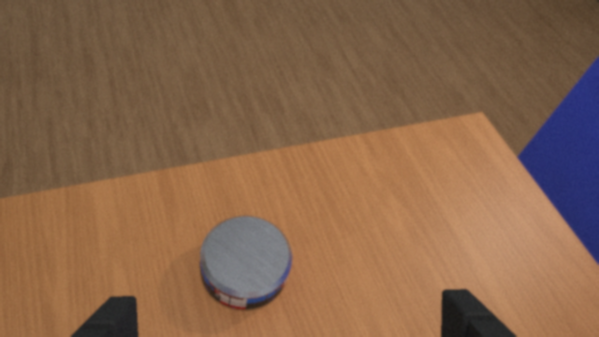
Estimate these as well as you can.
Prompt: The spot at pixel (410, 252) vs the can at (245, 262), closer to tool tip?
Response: Should be the can at (245, 262).

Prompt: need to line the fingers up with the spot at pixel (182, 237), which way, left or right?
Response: Left, judging by the image.

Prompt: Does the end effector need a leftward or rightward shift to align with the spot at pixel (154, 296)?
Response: Should be left.

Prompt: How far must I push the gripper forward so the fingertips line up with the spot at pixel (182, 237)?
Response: Approx. 0.372 m.

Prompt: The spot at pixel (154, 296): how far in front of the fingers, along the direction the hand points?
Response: 0.327 m more.

